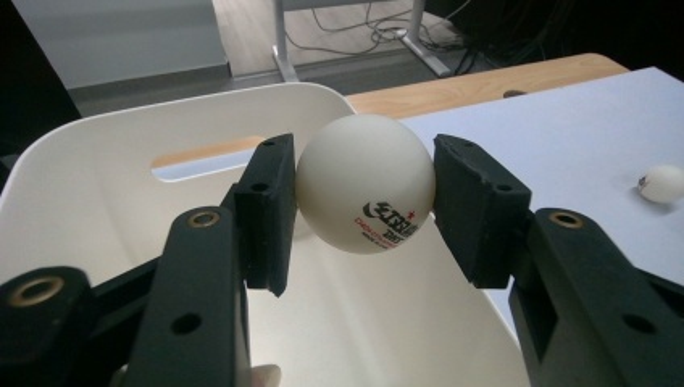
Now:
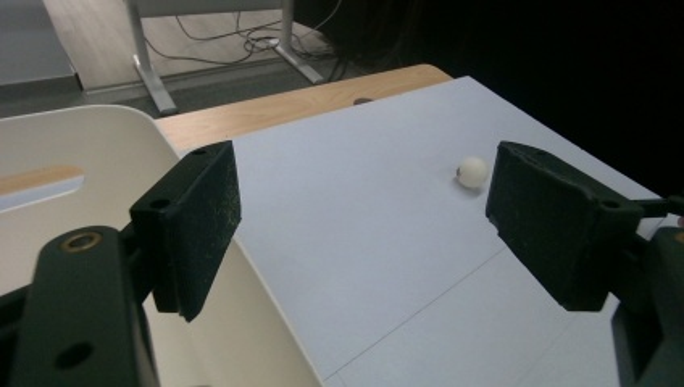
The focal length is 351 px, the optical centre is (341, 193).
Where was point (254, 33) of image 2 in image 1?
[382, 23]
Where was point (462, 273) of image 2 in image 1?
hidden
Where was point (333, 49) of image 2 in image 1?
[462, 39]
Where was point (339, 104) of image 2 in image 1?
[487, 95]
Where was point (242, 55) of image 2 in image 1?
[369, 46]
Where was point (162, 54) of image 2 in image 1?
[296, 44]
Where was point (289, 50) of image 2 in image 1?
[416, 41]
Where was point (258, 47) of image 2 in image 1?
[385, 38]
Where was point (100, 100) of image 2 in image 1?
[244, 86]
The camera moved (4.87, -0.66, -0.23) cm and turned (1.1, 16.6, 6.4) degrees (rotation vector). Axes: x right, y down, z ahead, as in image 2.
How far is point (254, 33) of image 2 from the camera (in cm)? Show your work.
Match in image 1: (382, 23)
Lens distortion: small
Corrected for the turn = (382, 23) rotated by (-1.1, -16.6, -6.4) degrees = (261, 31)
Parallax in x = 261 - 254 = 7 px, too small to triangulate
Depth by eye ≈ 227.9 cm
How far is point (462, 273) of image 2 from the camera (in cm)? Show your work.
Match in image 1: hidden, so can't triangulate
Depth by eye ≈ 35.9 cm
